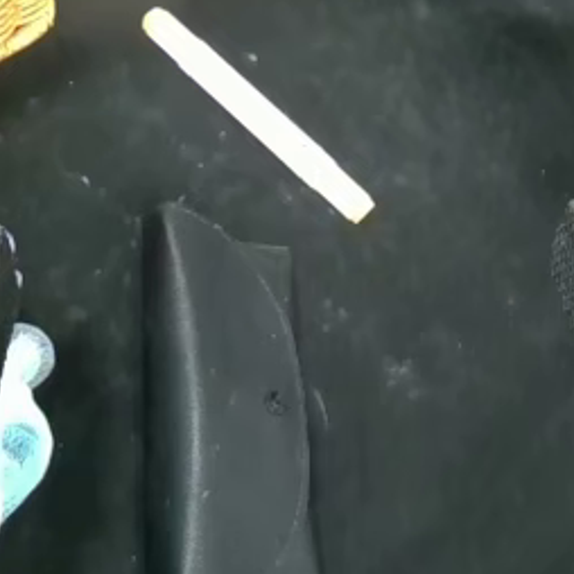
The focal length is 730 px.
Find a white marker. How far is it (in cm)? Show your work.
Position in the image: (211, 73)
Edge pixels: (147, 12), (367, 214)
Size in pixels = √((367 - 147)² + (214 - 12)²) = 299 px
Physical size ≈ 15.7 cm
Distance from the camera = focal length × physical size / size in pixels = 730 × 15.7 / 299 = 38.3 cm
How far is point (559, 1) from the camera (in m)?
0.48
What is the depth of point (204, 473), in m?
0.27
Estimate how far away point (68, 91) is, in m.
0.36
